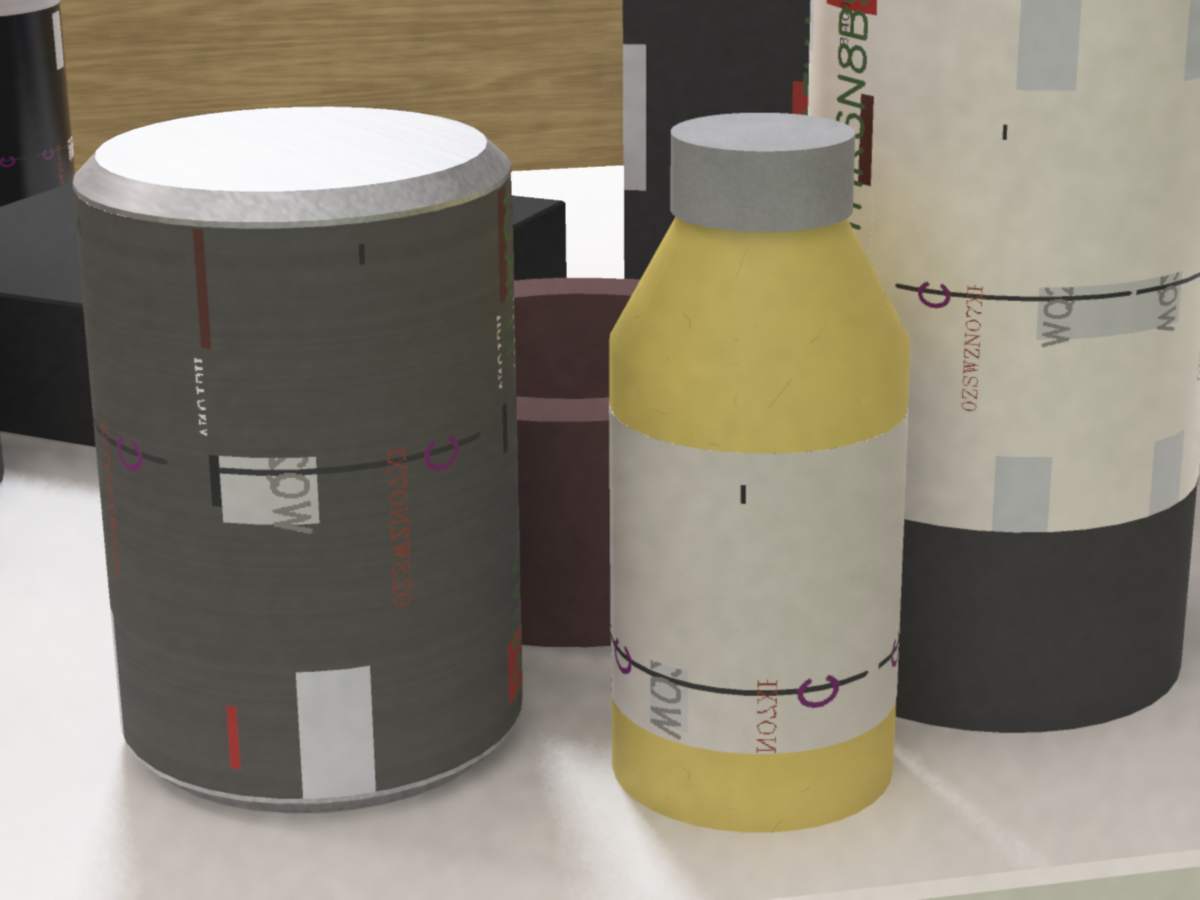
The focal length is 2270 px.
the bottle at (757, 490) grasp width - 1.9 inches
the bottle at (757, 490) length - 4.8 inches
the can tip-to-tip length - 4.9 inches
